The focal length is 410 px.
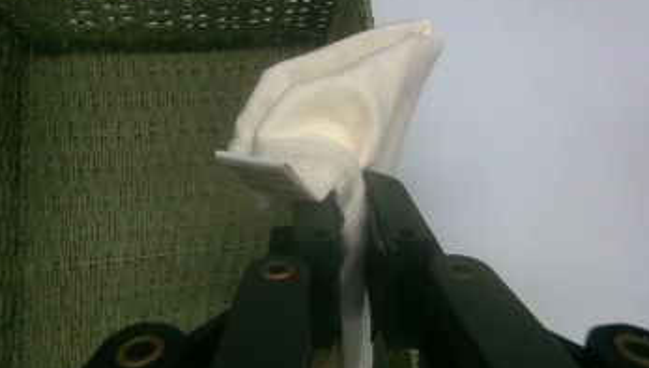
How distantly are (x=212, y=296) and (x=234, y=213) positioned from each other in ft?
0.217

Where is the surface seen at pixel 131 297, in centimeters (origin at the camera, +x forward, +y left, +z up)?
(30.1, 14.6, -8.7)

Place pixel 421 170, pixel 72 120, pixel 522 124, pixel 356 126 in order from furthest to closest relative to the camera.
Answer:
1. pixel 522 124
2. pixel 421 170
3. pixel 72 120
4. pixel 356 126

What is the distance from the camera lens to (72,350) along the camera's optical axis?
289mm

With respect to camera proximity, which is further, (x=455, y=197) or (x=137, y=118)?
(x=455, y=197)

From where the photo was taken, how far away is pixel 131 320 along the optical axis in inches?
11.75

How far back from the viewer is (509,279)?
374mm

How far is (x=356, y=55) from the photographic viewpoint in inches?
5.62

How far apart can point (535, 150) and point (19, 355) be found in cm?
46.9

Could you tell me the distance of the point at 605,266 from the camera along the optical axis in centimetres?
39.6

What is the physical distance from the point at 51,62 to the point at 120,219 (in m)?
0.142

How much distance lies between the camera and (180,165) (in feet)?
1.065

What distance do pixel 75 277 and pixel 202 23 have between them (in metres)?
0.220

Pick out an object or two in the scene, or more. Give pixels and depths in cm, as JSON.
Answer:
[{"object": "cream cloth", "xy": [350, 105], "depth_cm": 12.1}]

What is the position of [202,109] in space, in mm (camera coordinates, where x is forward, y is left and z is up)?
(336, 102, 63)

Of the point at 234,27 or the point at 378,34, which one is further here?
the point at 234,27

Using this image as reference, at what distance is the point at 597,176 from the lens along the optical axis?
411mm

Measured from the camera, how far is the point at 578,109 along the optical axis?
42.1cm
